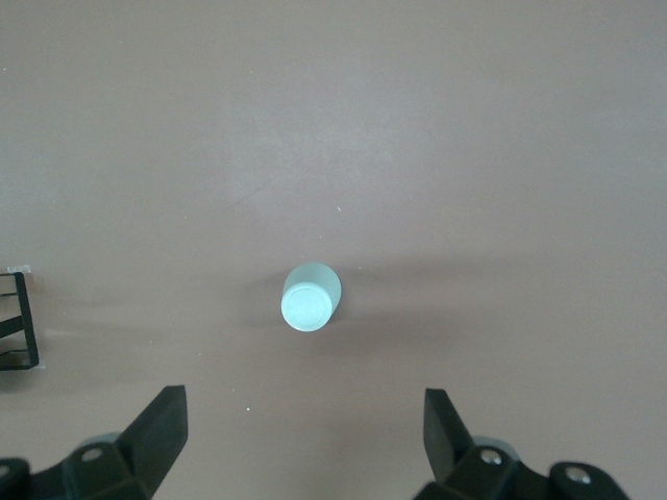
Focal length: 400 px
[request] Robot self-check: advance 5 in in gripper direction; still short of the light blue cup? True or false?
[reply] true
